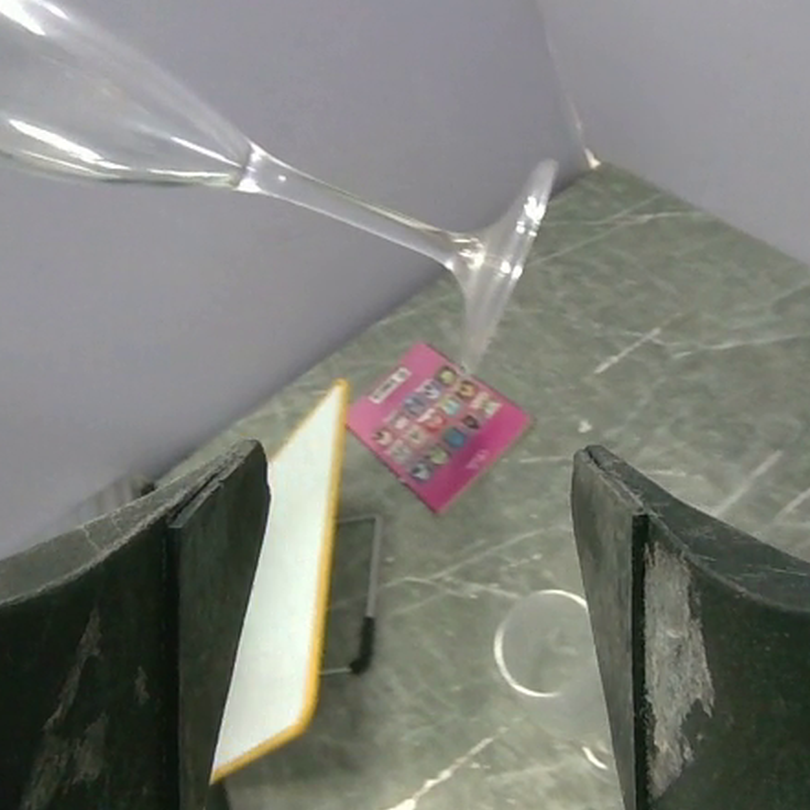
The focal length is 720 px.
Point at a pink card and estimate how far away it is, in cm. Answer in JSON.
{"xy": [440, 427], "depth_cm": 74.7}
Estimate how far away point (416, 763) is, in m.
0.546
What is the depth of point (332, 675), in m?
0.621
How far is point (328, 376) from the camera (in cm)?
88.4
